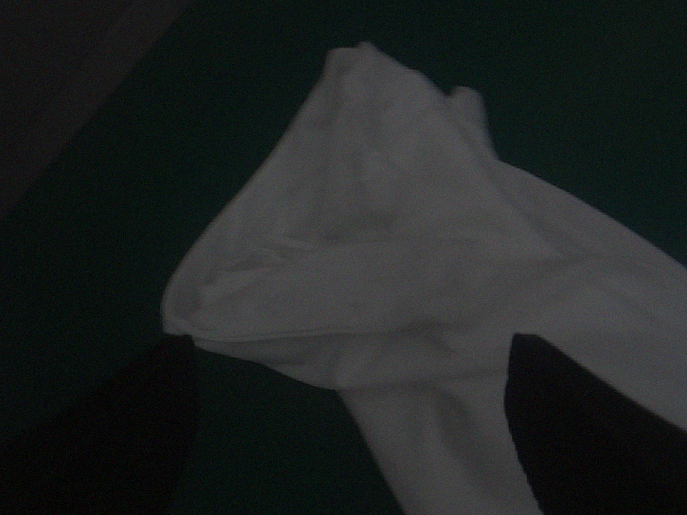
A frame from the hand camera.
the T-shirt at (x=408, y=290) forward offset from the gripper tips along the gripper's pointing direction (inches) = 5.9
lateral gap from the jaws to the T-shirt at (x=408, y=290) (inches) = 1.3 to the right
